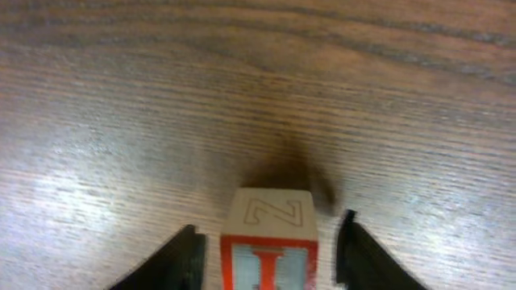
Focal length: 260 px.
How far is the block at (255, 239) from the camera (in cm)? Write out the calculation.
True size ≈ 2.8 cm
Edges: (221, 239), (317, 239)
Apparent size = 317 - 221 = 96 px
Distance = focal length × true size / apparent size = 260 × 2.8 / 96 = 7.6 cm
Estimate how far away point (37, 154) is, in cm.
11.3
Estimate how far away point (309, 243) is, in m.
0.08
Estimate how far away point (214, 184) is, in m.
0.11
